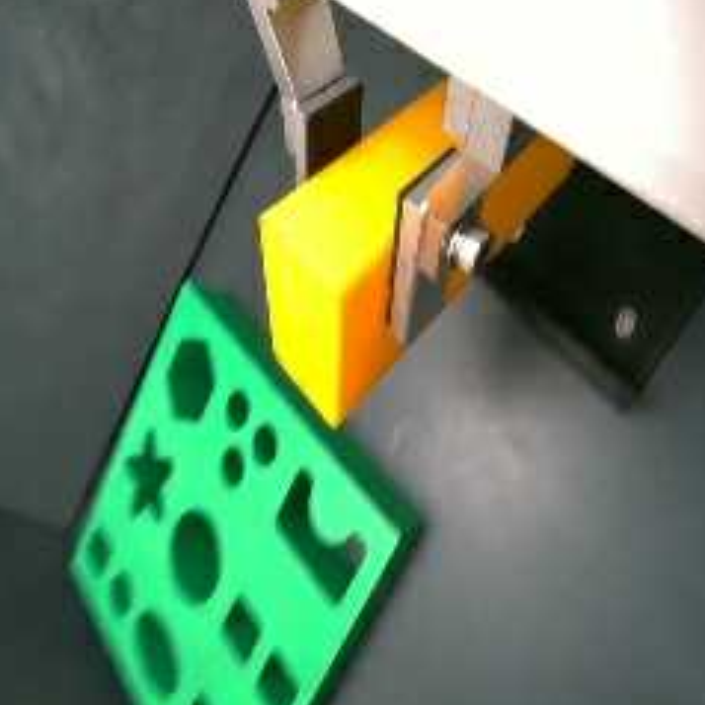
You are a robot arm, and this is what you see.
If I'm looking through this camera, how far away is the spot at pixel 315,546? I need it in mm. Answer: The depth is 327 mm.
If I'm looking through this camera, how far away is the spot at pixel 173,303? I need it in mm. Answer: The depth is 447 mm.
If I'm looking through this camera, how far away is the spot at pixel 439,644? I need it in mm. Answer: The depth is 308 mm.
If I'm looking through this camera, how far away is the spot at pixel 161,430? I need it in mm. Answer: The depth is 371 mm.
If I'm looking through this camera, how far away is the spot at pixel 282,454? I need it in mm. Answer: The depth is 316 mm.
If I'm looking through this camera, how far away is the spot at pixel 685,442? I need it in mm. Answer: The depth is 257 mm.
